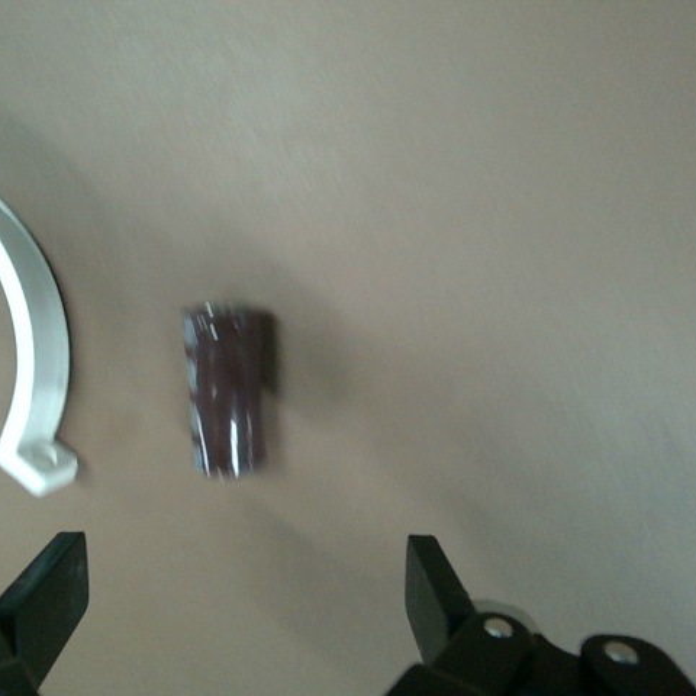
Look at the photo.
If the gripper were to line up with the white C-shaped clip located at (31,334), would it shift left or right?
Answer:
left
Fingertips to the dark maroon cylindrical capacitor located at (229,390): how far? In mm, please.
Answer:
~63 millimeters
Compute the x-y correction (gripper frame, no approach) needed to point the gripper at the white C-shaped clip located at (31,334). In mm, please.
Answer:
left: 86 millimeters, up: 65 millimeters
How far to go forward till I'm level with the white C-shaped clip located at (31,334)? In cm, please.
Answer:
~5.7 centimeters
